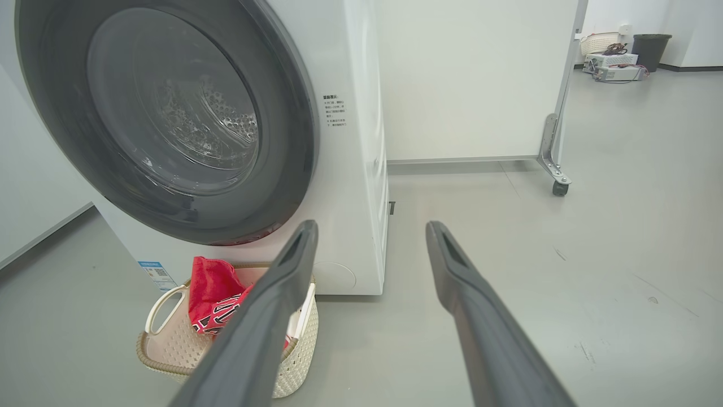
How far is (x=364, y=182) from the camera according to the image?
0.460m

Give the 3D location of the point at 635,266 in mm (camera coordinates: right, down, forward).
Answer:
(668, 156, 644)

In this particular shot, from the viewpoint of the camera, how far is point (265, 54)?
34.2 centimetres

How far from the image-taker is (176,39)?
1.301ft

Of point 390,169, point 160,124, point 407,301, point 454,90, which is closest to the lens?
point 160,124

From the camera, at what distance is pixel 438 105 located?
3.133 ft

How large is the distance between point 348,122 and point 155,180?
15.03 inches

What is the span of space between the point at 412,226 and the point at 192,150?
0.612 metres

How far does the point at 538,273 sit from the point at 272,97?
69.9 cm

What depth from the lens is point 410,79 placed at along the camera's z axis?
916mm

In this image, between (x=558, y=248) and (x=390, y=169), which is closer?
(x=558, y=248)

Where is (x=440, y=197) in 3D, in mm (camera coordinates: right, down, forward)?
(289, -16, 984)

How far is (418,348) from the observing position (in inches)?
21.30

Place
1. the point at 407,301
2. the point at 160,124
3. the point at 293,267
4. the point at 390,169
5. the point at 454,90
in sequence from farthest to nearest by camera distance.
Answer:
1. the point at 390,169
2. the point at 454,90
3. the point at 407,301
4. the point at 160,124
5. the point at 293,267

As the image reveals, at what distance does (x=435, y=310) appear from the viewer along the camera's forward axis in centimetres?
60.8

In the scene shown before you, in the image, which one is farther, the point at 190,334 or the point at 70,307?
the point at 70,307

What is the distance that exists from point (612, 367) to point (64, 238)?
1.720 m

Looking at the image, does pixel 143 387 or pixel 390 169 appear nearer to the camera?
pixel 143 387

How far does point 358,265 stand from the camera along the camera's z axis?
57.3 centimetres

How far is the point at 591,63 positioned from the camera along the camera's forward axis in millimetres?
2286

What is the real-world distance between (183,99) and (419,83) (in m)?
0.709

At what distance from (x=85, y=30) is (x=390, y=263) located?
728 millimetres

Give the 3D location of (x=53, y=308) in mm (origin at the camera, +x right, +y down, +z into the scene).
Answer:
(-856, 300, 736)
